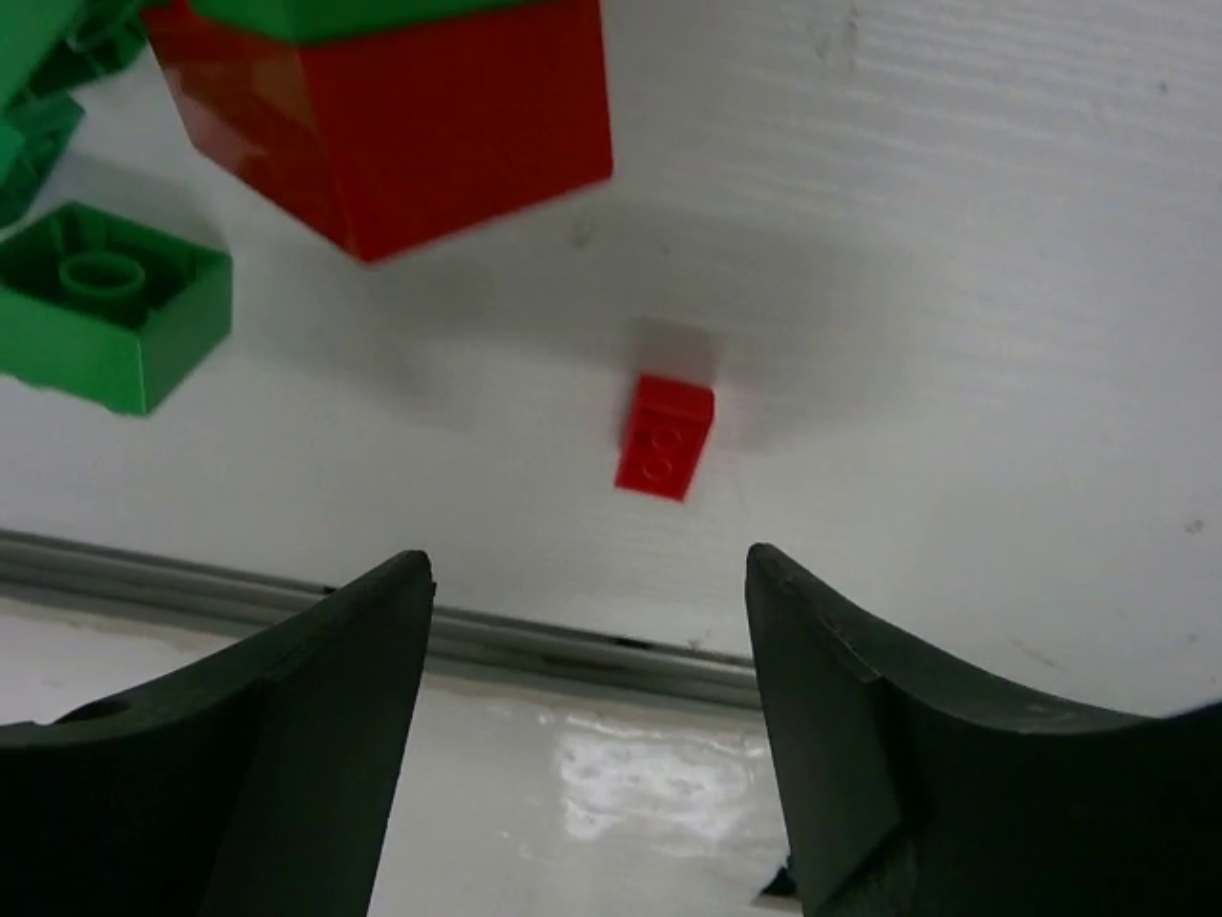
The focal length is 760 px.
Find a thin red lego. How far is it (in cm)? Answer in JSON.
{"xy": [673, 411], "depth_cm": 15.0}
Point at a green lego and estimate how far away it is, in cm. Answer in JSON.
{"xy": [117, 306], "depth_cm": 13.2}
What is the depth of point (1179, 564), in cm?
17.4
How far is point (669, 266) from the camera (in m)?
0.140
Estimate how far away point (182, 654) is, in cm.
23.6
